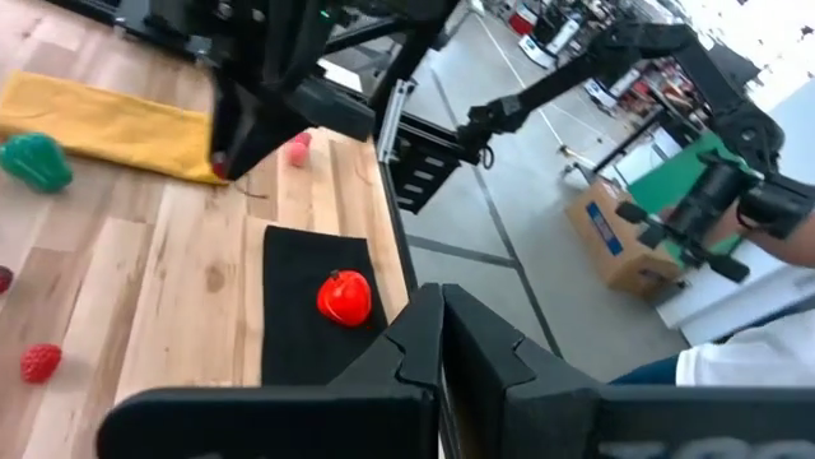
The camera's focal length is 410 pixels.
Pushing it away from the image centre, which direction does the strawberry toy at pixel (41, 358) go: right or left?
left
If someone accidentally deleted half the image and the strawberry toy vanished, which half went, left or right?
left
